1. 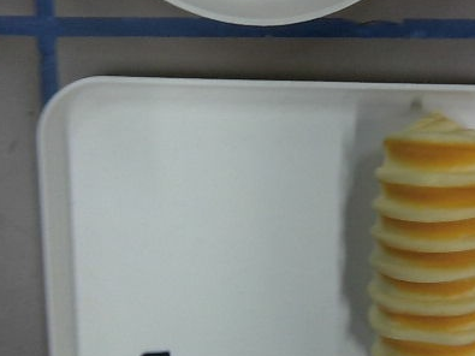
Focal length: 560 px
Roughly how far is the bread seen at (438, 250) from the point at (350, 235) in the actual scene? 6.1 cm
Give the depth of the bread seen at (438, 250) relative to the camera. 26.3 cm
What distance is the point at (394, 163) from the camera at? 27.3 cm
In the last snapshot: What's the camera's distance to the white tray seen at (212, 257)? 32.5 cm
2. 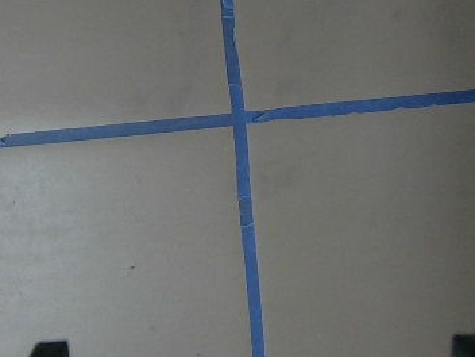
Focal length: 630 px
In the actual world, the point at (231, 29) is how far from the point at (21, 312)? 28.1 cm
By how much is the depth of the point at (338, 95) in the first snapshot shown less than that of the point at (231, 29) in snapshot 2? 17.1 cm
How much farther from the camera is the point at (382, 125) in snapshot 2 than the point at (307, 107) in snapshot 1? 18.7 cm
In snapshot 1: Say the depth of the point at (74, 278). 33.6 cm
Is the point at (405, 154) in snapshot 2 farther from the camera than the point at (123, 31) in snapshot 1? yes
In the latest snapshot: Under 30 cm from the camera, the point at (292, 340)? no
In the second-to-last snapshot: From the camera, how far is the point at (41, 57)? 30.8 cm
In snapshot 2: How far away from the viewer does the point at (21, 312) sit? 50.9 cm
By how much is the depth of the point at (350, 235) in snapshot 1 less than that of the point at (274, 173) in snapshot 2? 17.7 cm
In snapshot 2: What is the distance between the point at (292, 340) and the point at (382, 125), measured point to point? 18.7 cm
